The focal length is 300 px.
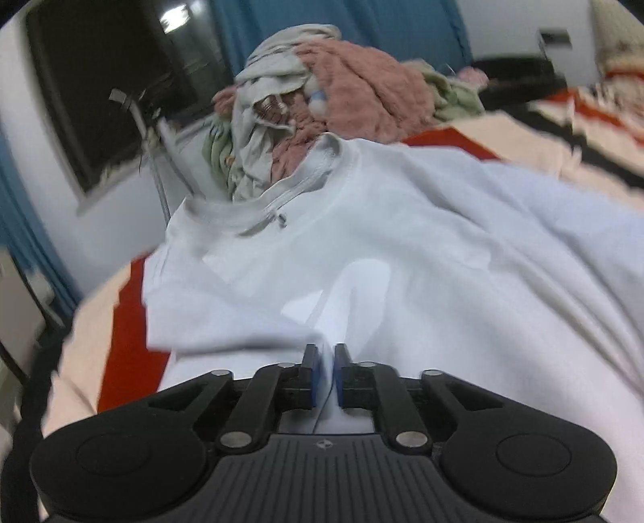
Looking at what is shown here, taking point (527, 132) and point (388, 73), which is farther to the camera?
point (388, 73)

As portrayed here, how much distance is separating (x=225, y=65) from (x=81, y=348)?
149.4 centimetres

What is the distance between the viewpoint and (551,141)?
28.4 centimetres

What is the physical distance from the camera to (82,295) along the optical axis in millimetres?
1271

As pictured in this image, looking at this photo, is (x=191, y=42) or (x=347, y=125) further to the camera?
(x=191, y=42)

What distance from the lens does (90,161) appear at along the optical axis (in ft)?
3.626

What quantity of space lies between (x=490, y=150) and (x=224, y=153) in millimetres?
925

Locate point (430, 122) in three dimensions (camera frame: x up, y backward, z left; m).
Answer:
(0.527, -0.857, -0.352)

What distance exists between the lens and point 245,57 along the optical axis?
3.302 ft

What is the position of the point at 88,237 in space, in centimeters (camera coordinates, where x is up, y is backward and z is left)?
(22.4, -118.0, 121.9)

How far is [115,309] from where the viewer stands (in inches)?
10.13

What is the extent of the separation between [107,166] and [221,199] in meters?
0.727

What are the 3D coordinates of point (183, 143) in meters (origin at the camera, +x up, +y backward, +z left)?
(0.596, -1.097, 0.613)

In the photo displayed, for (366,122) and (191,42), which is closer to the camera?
(366,122)

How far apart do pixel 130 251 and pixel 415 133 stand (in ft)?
4.560

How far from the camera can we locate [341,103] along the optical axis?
733 millimetres

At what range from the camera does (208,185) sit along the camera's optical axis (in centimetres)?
117.1

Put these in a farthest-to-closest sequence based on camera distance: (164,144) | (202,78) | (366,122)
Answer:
(202,78) > (164,144) > (366,122)

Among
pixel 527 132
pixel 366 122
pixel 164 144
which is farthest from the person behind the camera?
pixel 164 144

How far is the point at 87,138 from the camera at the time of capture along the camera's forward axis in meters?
1.043

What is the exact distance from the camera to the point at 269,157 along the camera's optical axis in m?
0.886

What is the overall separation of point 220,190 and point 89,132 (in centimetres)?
88.3

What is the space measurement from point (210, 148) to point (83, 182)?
0.828m
